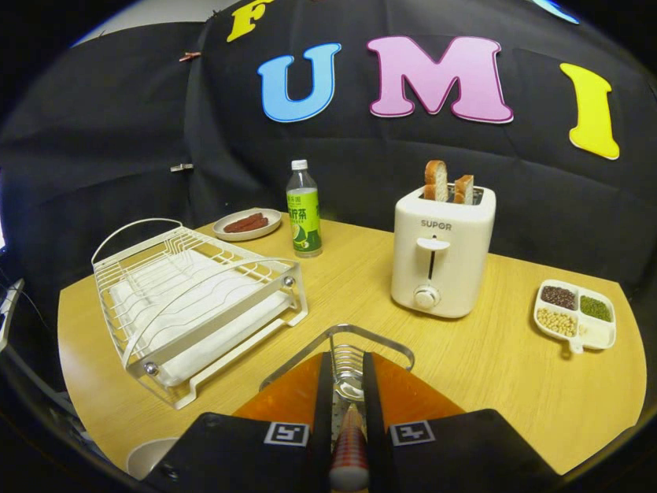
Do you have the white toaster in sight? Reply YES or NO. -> YES
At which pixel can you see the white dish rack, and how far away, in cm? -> (x=197, y=299), 38 centimetres
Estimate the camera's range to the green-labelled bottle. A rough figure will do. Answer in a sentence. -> The estimated depth of the green-labelled bottle from the camera is 47 centimetres.
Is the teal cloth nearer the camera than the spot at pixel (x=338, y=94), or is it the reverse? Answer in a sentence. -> I can't tell, because I don't see any teal cloth.
